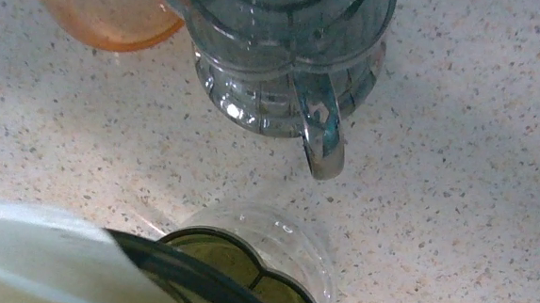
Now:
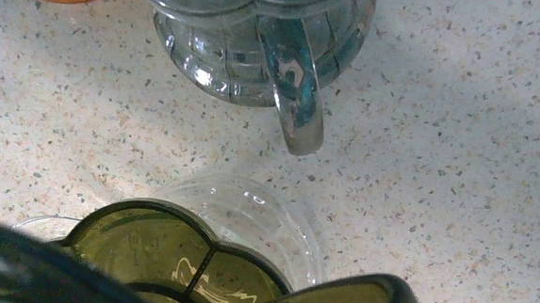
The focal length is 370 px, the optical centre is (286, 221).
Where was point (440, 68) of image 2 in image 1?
[443, 102]
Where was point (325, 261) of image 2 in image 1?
[342, 274]
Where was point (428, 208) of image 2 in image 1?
[435, 226]
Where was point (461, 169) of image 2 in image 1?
[464, 191]
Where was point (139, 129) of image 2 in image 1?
[177, 157]
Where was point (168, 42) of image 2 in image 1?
[207, 83]
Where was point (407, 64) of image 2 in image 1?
[414, 99]
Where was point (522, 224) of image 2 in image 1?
[521, 240]
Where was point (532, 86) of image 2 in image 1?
[526, 117]
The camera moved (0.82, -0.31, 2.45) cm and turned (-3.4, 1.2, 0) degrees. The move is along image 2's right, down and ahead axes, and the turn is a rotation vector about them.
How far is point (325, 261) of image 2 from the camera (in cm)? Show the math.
Same point in image 1: (342, 274)
Lens distortion: small
Corrected for the turn = (342, 274) rotated by (3.4, -1.2, 0) degrees = (334, 252)
Parallax in x = 334 - 325 = 9 px, too small to triangulate
Depth ≈ 20.7 cm
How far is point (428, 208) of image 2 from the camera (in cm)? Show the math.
Same point in image 1: (435, 226)
Lens distortion: small
Corrected for the turn = (435, 226) rotated by (3.4, -1.2, 0) degrees = (426, 204)
Parallax in y = 204 - 208 = -4 px, too small to triangulate
Depth ≈ 20.3 cm
